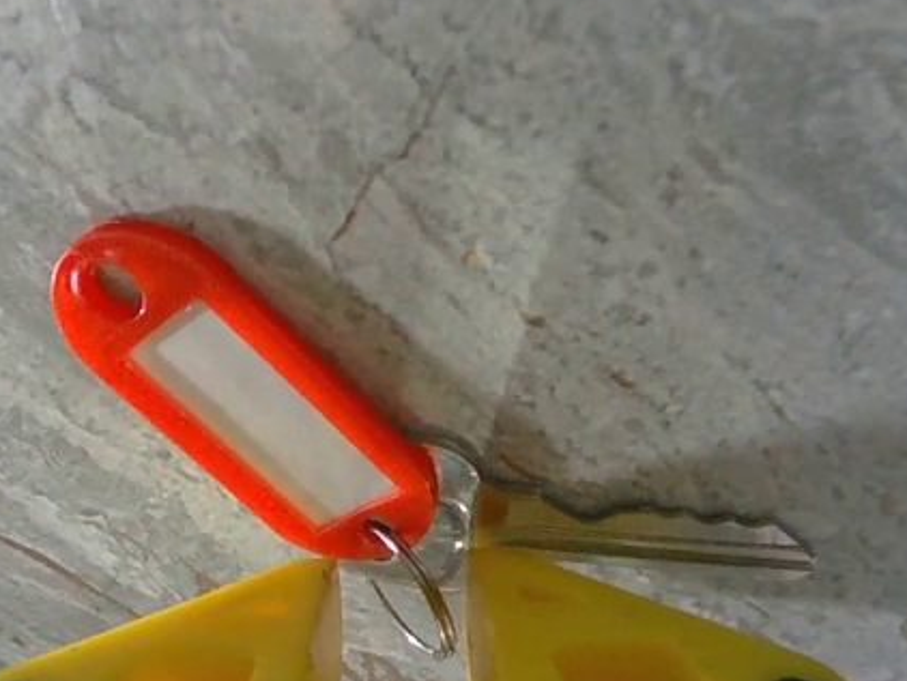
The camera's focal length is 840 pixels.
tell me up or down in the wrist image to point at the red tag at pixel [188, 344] up
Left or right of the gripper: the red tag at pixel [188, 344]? left
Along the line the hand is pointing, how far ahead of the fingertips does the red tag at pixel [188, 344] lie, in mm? 7 mm
